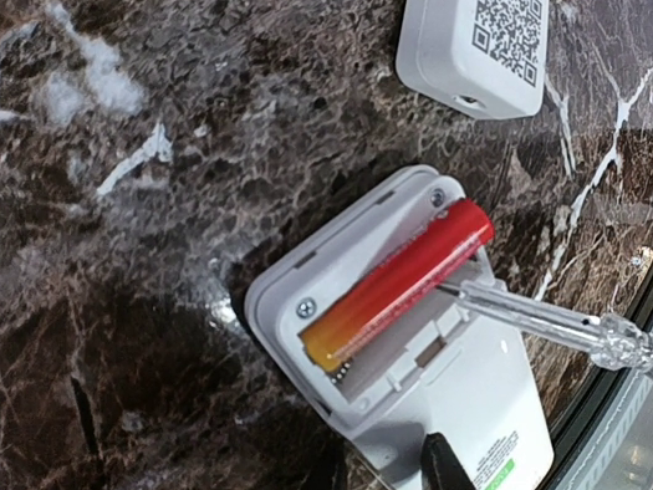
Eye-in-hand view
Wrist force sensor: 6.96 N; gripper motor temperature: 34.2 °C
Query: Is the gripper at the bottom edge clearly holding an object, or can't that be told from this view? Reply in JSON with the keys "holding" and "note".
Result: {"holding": "unclear", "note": "only dark tips show at the bottom edge, over the white device"}
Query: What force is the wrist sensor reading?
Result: The wrist force sensor reads 6.96 N.
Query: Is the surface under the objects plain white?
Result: No, it's dark and marbled.
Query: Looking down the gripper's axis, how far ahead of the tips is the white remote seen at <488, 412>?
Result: 0.015 meters
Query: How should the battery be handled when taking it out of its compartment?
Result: Lift one end gently and avoid puncturing or denting its casing.
